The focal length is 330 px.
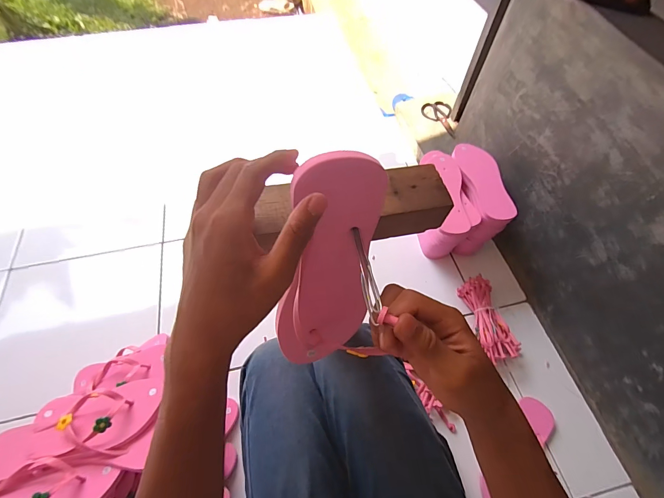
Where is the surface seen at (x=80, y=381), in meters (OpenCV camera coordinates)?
(-0.474, 0.249, 0.629)

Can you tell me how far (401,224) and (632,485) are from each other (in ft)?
2.53

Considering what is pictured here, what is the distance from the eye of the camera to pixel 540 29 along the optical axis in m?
0.70

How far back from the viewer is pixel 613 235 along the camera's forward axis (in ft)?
2.02

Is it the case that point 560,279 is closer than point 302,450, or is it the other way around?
point 302,450

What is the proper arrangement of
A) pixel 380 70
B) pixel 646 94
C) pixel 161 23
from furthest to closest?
pixel 161 23 → pixel 380 70 → pixel 646 94

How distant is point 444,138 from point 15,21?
2298 mm

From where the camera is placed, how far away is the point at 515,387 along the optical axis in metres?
0.74

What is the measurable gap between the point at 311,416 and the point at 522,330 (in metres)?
0.60

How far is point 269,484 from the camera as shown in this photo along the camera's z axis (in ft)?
1.34

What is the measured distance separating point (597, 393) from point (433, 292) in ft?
1.27

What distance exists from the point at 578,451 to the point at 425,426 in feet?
1.57

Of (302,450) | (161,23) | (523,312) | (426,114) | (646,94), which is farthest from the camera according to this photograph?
(161,23)

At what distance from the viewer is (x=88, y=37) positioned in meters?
2.04

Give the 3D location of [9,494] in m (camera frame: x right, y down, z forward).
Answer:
(-0.446, 0.338, 0.461)

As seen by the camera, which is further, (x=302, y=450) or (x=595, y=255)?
(x=595, y=255)

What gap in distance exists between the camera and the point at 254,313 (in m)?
0.22

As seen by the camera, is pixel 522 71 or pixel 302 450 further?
pixel 522 71

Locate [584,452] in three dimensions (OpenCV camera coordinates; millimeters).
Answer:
(508, 410, 672)

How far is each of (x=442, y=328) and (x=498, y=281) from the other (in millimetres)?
715

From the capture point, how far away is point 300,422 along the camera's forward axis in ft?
1.44

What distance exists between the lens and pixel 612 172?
0.60 m

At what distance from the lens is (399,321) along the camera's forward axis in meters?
0.23
